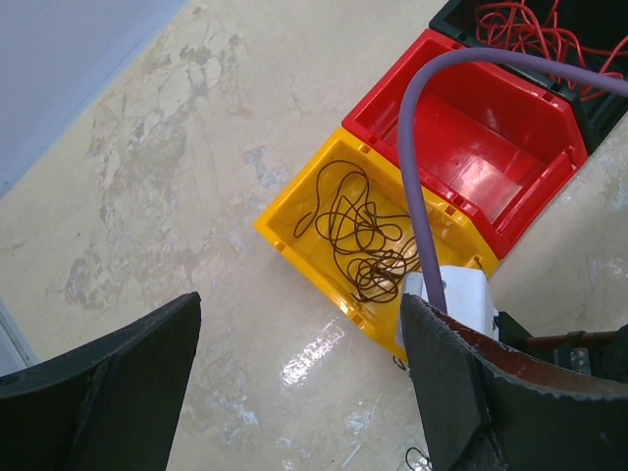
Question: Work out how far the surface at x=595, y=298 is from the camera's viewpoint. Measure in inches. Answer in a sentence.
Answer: In this image, the depth of the surface at x=595, y=298 is roughly 13.2 inches.

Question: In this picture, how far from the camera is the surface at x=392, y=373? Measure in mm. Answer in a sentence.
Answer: The surface at x=392, y=373 has a depth from the camera of 358 millimeters.

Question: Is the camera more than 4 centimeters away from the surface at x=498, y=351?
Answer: yes

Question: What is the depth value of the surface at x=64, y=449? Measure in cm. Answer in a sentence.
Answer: From the lens, the surface at x=64, y=449 is about 6.8 centimeters away.

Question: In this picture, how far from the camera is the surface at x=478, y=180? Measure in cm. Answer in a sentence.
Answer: The distance between the lens and the surface at x=478, y=180 is 37.7 centimeters.

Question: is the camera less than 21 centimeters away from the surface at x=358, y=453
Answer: no

